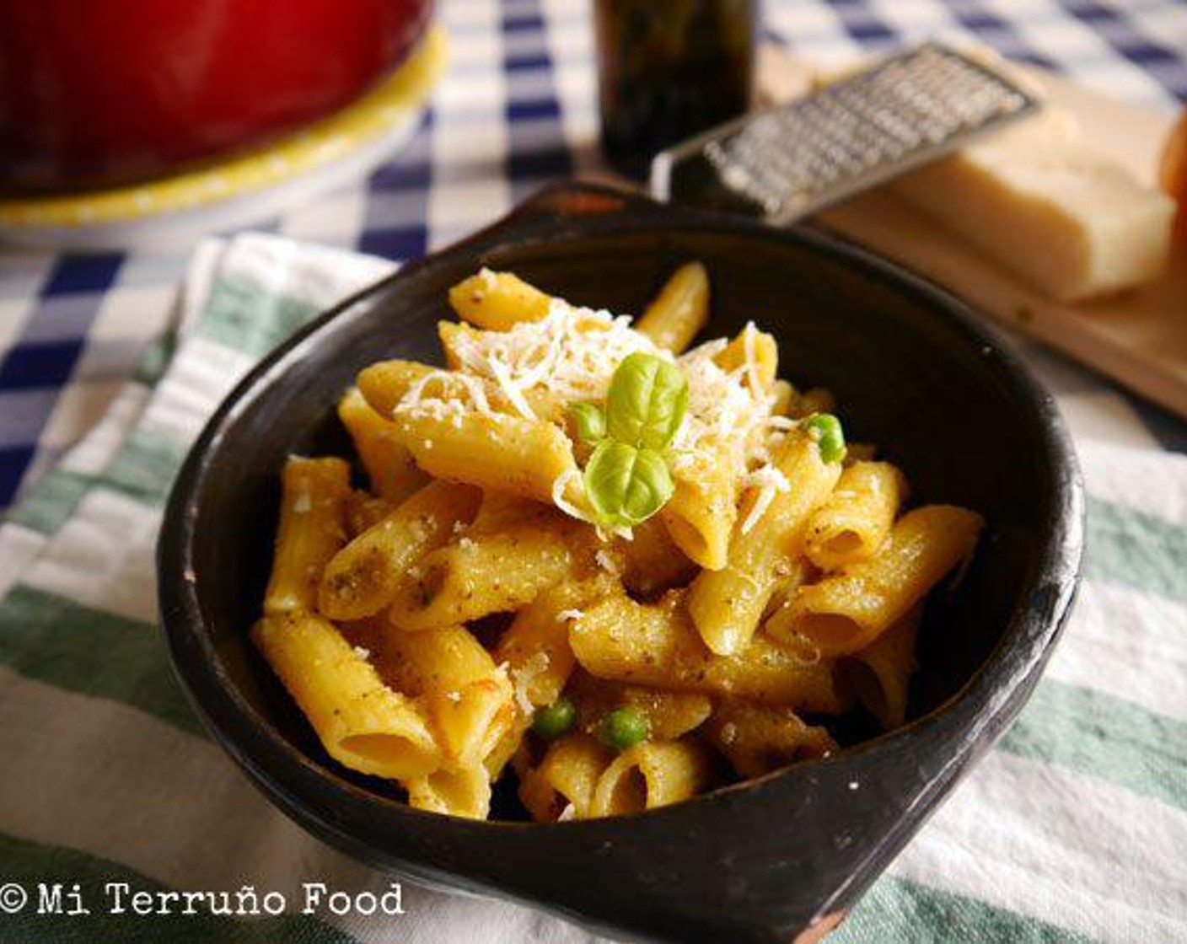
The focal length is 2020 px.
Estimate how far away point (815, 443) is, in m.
0.376
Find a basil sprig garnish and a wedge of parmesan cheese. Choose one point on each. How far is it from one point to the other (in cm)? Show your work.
Basil sprig garnish: at (631, 439), depth: about 36.0 cm
Wedge of parmesan cheese: at (1050, 209), depth: about 51.3 cm
Offset across the image: about 12.5 cm
Depth offset = 51.3 - 36.0 = 15.3 cm
Straight-line distance = sqrt(offset across the image^2 + depth offset^2) = sqrt(12.5^2 + 15.3^2) = 19.8 cm
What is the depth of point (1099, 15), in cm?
71.9
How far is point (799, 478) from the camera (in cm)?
37.3
